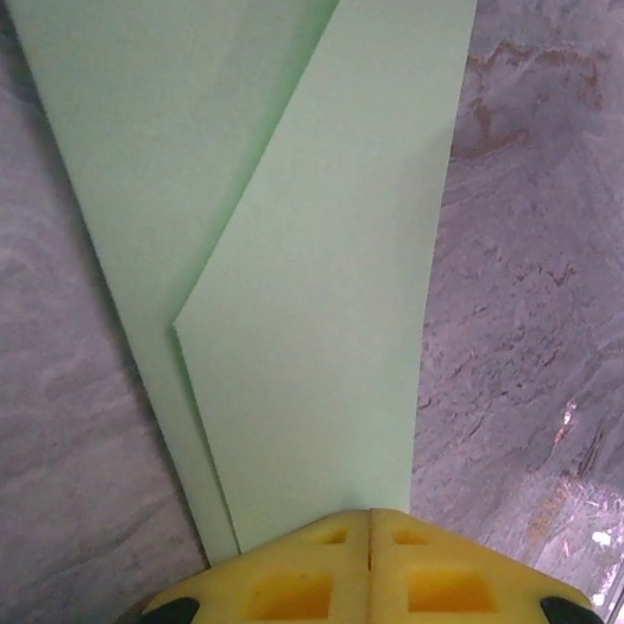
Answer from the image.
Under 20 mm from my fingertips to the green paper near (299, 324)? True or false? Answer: false
